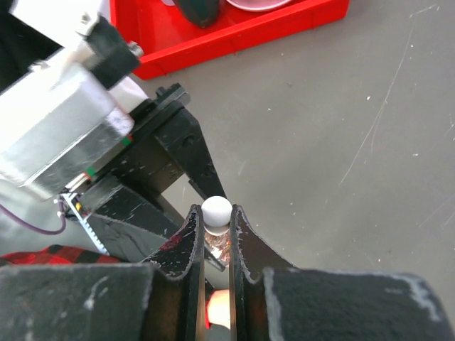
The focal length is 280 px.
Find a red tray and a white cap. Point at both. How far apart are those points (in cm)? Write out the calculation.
Red tray: pixel (155, 28), depth ≈ 59.3 cm
White cap: pixel (217, 207), depth ≈ 13.2 cm
Gap across the image ≈ 36.0 cm
Depth gap = 59.3 − 13.2 = 46.1 cm
Straight-line distance = √(gap across the image² + depth gap²) = √(36.0² + 46.1²) = 58.5 cm
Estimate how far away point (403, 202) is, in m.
0.408
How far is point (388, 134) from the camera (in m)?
0.430
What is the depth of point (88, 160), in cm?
9.4
